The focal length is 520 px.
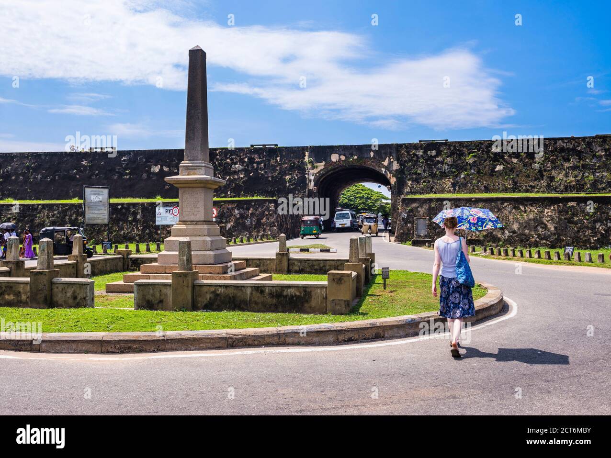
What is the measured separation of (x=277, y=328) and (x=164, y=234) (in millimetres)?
32138

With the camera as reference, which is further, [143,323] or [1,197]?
[1,197]

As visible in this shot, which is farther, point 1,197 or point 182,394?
point 1,197

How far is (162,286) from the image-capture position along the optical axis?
9.36 m

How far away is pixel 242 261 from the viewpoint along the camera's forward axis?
45.9 ft

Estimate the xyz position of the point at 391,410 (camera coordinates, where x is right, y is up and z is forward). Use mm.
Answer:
(745, -1573, 4515)

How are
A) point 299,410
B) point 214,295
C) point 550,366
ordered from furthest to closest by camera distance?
point 214,295
point 550,366
point 299,410

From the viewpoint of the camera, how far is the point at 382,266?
1871cm

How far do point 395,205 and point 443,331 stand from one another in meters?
31.2

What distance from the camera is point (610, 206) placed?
2862 centimetres

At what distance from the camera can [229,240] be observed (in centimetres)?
3657

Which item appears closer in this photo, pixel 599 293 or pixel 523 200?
pixel 599 293

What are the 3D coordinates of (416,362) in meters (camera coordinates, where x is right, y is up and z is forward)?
(1.31, -1.57, 6.13)

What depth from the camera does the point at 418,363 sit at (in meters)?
6.11

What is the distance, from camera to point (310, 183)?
39752 millimetres

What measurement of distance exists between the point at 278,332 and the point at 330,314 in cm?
167

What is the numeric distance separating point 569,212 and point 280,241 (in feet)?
67.2

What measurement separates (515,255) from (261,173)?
72.6ft

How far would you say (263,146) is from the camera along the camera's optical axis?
40.7m

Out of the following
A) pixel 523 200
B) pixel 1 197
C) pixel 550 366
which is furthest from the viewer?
pixel 1 197

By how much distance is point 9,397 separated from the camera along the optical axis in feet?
15.9

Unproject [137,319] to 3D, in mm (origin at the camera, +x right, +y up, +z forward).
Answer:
(-2619, -1412, 8115)

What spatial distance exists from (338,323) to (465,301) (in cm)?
189
